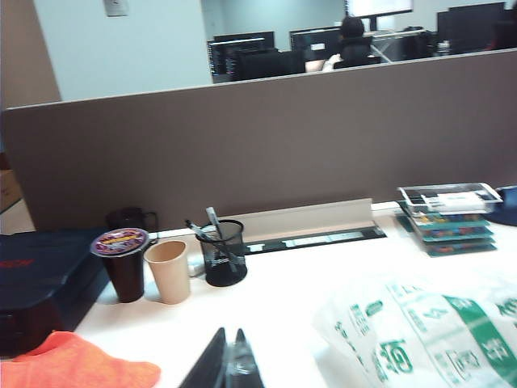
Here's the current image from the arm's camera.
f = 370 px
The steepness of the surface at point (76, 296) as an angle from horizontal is 89 degrees.
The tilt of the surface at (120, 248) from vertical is 80 degrees.
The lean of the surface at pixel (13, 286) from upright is 89 degrees.
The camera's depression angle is 21 degrees.
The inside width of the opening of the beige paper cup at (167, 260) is 0.064 metres.
